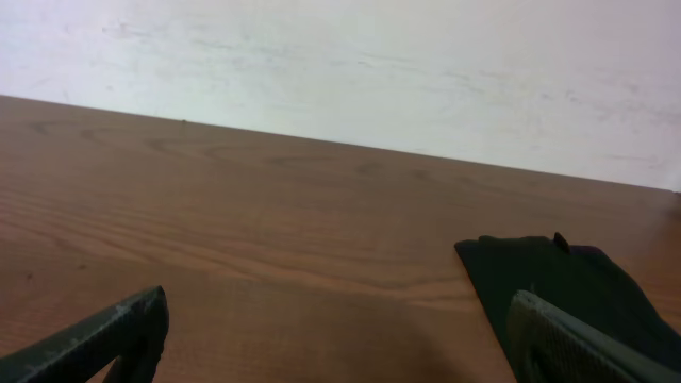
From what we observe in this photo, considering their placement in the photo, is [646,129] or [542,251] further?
[646,129]

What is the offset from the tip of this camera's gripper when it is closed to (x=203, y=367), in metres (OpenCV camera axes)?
(-0.096, 0.093, 0.151)

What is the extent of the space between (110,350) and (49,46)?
2.355ft

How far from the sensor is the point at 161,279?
0.309m

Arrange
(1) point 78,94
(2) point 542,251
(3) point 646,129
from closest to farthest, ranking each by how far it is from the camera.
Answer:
1. (2) point 542,251
2. (3) point 646,129
3. (1) point 78,94

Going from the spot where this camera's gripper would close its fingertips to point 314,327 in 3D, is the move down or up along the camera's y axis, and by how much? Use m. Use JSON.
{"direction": "down", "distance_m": 0.079}

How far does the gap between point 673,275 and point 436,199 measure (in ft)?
0.915

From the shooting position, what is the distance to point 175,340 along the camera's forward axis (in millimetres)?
260

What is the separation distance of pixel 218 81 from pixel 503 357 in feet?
1.781

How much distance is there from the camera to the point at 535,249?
40.2cm

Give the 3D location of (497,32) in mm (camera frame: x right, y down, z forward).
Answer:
(231, -227, 494)

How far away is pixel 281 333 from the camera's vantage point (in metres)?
0.277

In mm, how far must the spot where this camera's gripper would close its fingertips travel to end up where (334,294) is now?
231

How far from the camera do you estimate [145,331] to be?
0.279 feet

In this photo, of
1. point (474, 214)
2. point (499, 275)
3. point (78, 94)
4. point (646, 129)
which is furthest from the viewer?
point (78, 94)

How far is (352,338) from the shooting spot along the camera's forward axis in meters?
0.281

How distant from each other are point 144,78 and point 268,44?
9.04 inches

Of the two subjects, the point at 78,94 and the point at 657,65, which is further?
the point at 78,94

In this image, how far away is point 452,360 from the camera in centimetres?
27.5

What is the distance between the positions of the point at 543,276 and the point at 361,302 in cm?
20.4

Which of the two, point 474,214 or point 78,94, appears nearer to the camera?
point 474,214

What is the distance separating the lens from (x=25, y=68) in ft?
1.961

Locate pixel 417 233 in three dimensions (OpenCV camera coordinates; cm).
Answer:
(9.6, 5.2, 41.1)

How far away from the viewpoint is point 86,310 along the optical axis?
0.896 ft

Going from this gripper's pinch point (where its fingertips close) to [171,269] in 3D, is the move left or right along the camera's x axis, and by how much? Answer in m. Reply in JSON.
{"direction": "left", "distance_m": 0.154}

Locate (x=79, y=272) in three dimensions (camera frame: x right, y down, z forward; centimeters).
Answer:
(-23.0, 7.4, 30.4)

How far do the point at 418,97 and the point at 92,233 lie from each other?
0.470 meters
